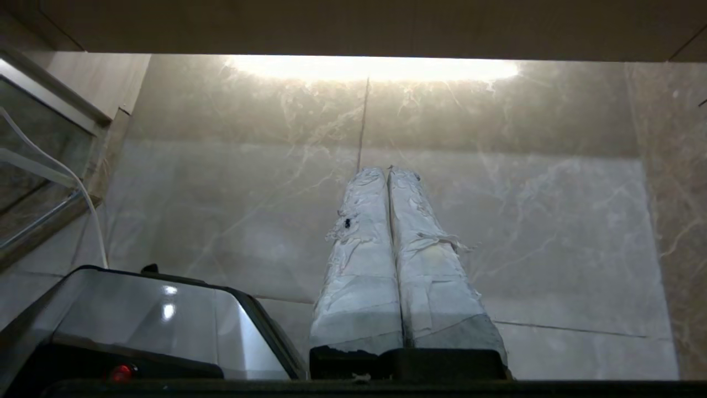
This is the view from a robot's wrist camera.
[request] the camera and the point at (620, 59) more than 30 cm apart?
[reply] Yes.
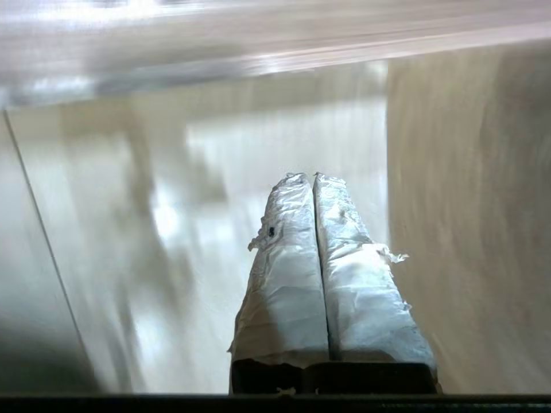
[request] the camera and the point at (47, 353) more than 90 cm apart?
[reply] No.
